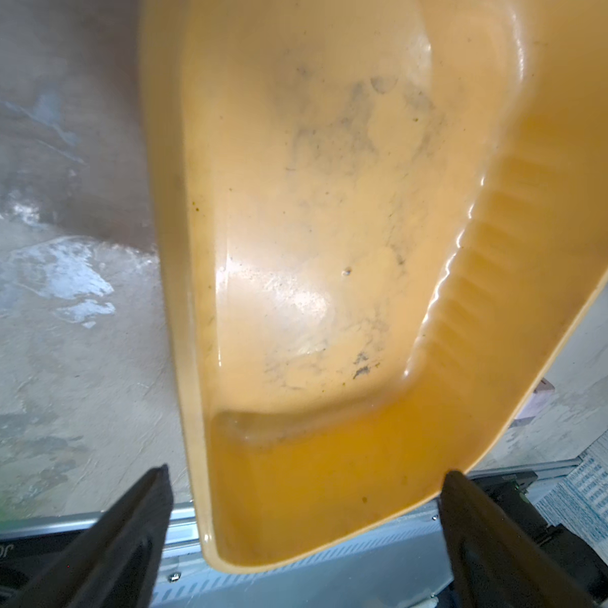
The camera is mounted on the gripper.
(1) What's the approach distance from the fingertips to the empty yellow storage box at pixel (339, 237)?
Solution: 9 centimeters
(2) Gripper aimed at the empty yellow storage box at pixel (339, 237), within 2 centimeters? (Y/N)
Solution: N
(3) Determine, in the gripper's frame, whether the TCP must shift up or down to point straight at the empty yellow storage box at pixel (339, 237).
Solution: up
